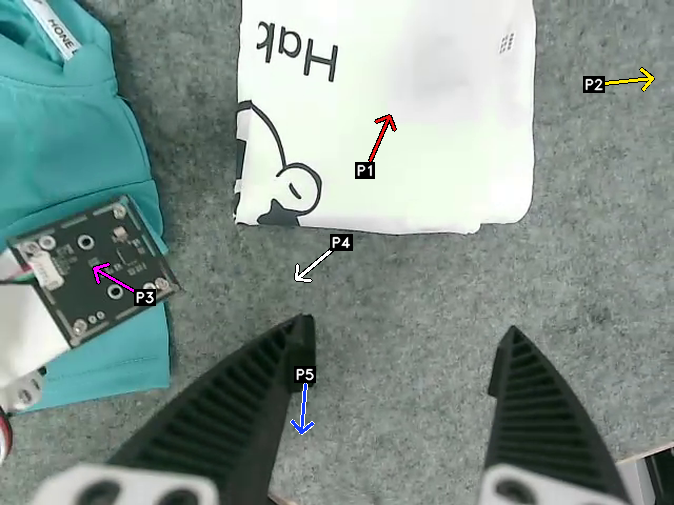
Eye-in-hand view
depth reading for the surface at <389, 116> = 25.3 centimeters.
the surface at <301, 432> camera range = 28.3 centimeters.
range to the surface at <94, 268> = 15.2 centimeters.
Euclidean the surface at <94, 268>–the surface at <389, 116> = 16.4 centimeters.
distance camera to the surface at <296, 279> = 27.3 centimeters.
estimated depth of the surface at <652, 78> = 28.6 centimeters.
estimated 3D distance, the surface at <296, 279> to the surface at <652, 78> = 24.5 centimeters.
